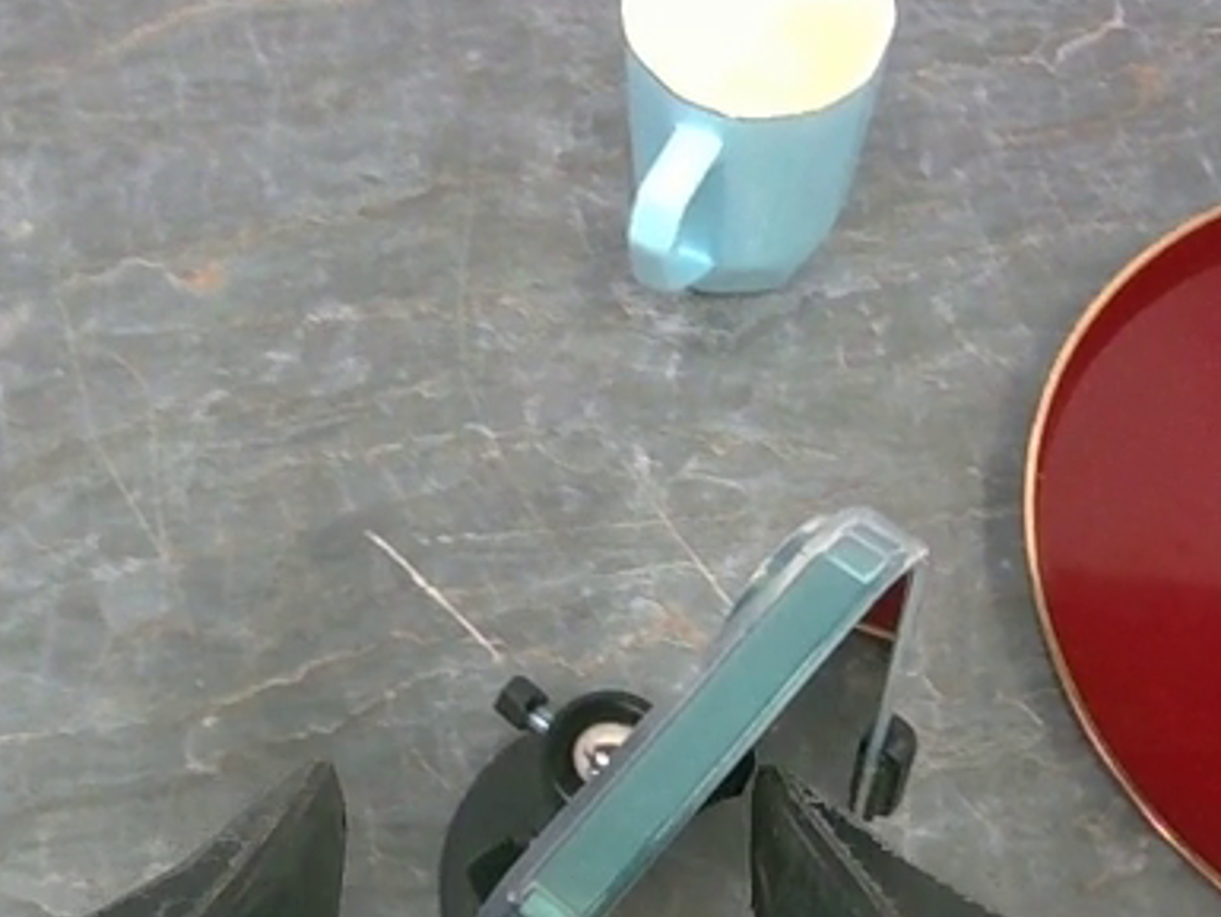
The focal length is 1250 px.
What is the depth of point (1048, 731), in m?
0.41
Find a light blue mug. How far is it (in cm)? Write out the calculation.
Location: (762, 14)
Endpoints: (629, 99), (873, 99)
Apparent size = 873 - 629 = 244 px
Actual size ≈ 7.5 cm
Depth = focal length * actual size / apparent size = 1250 * 7.5 / 244 = 38.4 cm
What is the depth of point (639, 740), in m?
0.14
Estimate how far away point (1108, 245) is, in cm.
47.2
